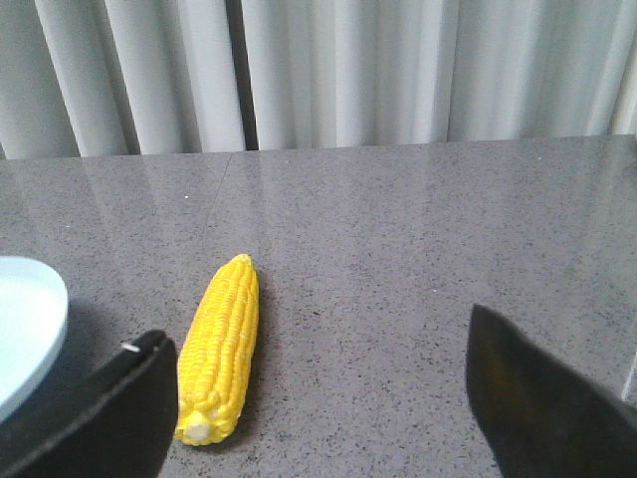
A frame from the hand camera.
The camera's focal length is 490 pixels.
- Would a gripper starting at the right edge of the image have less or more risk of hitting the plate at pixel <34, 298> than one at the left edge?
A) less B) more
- A) less
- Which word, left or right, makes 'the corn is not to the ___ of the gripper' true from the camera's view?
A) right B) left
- A) right
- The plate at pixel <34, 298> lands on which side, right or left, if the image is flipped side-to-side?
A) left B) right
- B) right
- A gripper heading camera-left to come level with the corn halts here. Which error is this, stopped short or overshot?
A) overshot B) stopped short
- B) stopped short
